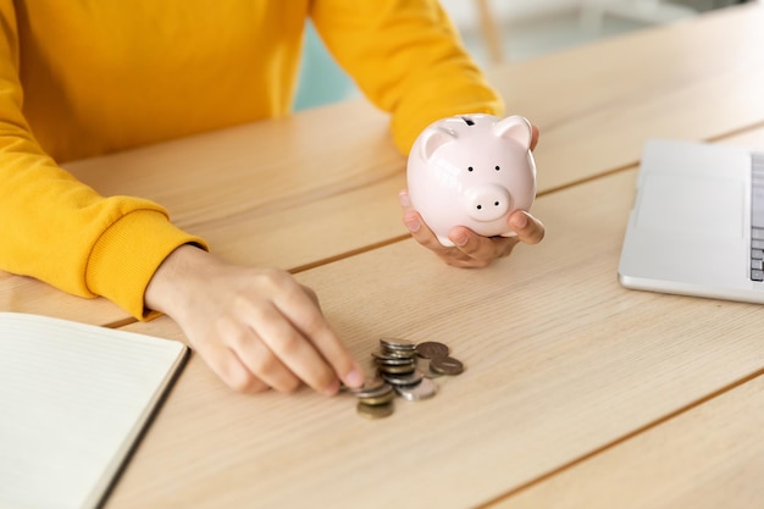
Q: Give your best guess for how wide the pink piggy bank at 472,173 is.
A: Roughly 10 cm.
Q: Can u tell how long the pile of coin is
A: Roughly 7 cm.
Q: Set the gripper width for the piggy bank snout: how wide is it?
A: Roughly 3 cm.
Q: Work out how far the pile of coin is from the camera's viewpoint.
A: Roughly 85 cm.
